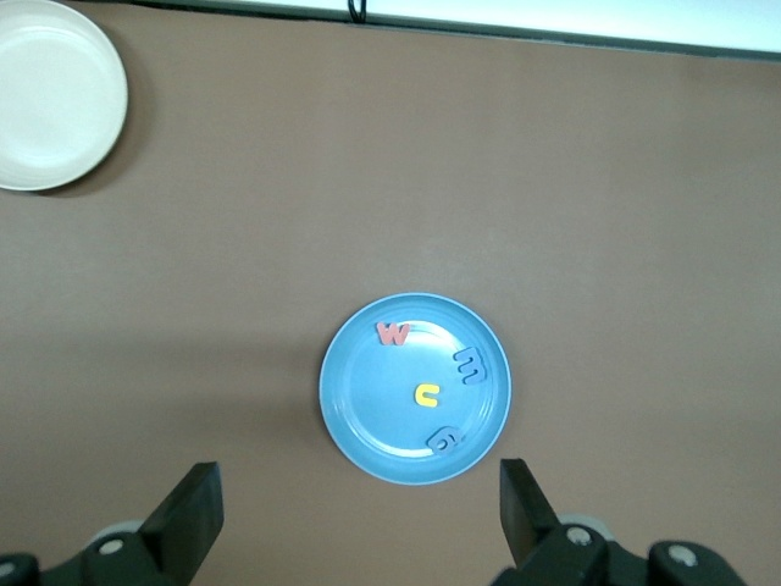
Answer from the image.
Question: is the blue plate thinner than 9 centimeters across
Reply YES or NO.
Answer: NO

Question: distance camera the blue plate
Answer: Approximately 49.8 centimeters

